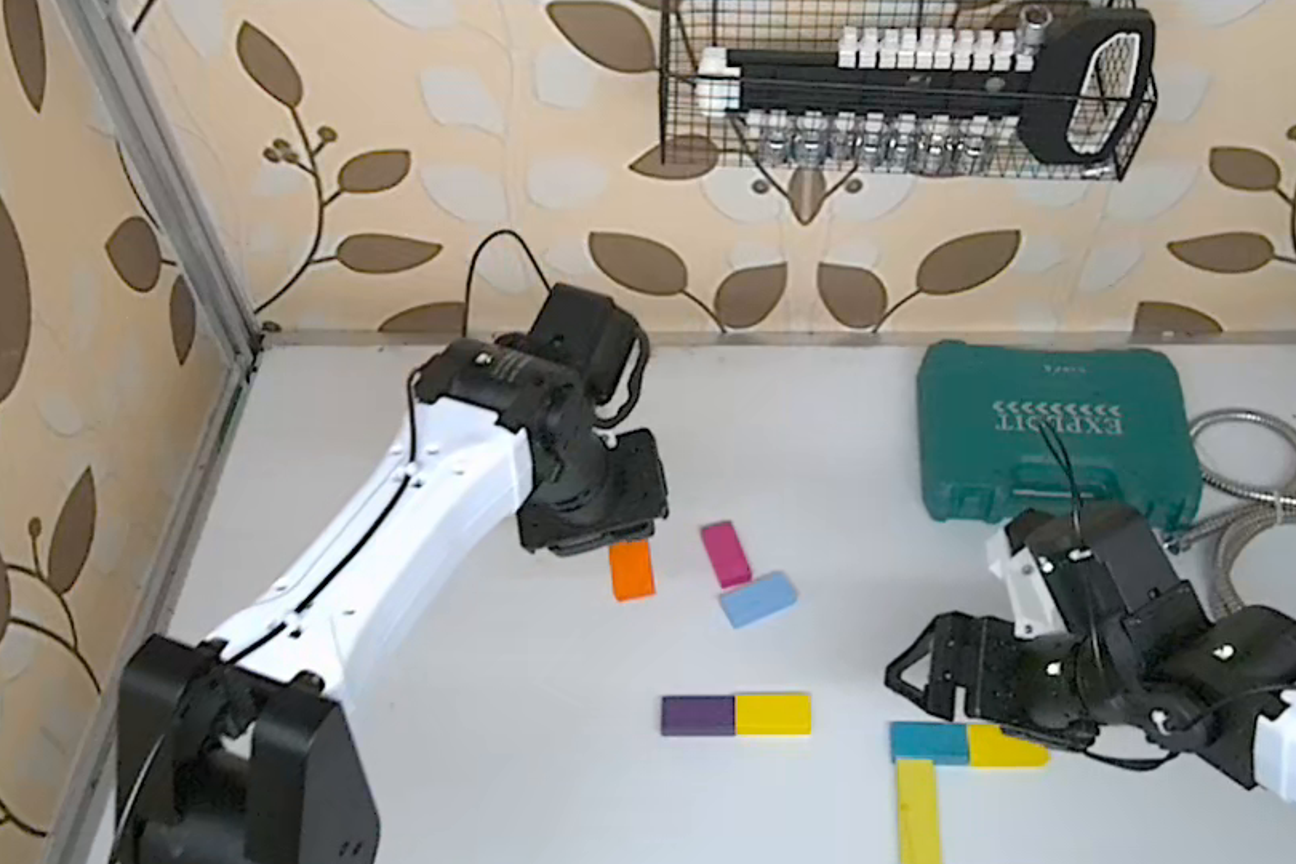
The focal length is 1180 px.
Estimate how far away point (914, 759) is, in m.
0.919
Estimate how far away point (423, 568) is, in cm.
54.0
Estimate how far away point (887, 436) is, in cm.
113.4
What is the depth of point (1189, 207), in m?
1.134
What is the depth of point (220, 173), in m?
1.122
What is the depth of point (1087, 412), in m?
1.094
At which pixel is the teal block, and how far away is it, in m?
(906, 743), 0.954 m
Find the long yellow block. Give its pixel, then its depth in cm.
(920, 780), 91.9 cm
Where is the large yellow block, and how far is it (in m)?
(778, 712), 0.946 m
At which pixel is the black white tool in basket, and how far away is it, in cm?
(1077, 84), 85.2 cm
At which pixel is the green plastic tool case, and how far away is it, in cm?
(1008, 432), 109.0 cm
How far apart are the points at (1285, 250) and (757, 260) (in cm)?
52.9
